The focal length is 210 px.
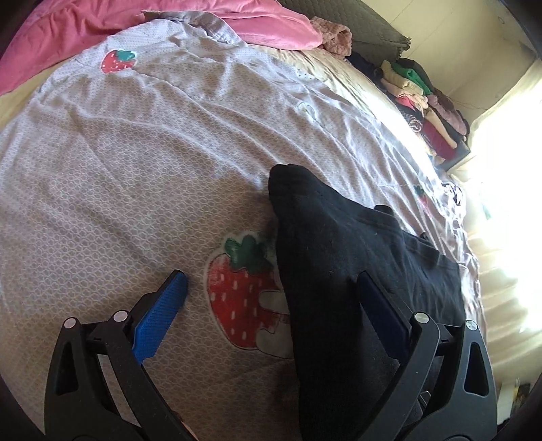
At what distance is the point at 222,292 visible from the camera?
4.36 inches

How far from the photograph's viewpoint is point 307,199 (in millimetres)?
125

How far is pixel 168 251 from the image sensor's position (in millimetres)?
105

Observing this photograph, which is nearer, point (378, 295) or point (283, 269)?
point (378, 295)

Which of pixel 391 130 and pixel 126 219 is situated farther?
pixel 391 130

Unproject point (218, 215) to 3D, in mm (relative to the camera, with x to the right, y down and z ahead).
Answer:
(-33, 0, 130)

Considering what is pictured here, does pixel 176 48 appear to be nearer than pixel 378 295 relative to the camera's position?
No

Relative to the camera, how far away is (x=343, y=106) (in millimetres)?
349

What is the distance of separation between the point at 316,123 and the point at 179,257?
21.5 centimetres

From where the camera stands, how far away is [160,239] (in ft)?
0.35

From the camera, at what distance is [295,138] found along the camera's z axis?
0.21 meters

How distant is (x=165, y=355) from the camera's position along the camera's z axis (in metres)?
0.08

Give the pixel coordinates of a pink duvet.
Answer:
[254,19]

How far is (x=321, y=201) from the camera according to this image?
0.435 feet

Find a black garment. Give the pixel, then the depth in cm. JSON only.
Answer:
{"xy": [339, 271], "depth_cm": 10.4}

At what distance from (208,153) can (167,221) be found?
0.06m

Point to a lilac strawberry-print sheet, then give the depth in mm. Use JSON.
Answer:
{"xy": [136, 176], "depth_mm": 113}

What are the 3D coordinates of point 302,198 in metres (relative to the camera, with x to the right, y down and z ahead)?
(0.019, -0.011, 0.124)

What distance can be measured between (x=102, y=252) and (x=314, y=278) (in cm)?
11.5

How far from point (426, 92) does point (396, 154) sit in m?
1.55
